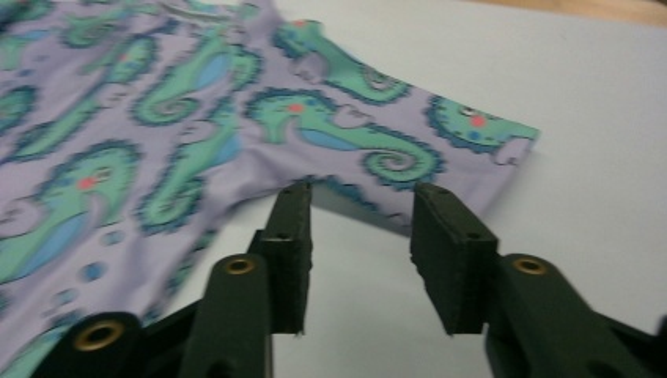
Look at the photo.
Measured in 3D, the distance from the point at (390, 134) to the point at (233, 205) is 91 millimeters.
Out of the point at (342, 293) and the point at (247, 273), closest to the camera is the point at (247, 273).
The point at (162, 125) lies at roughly 207 millimeters from the camera.
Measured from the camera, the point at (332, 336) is 132 millimeters away.
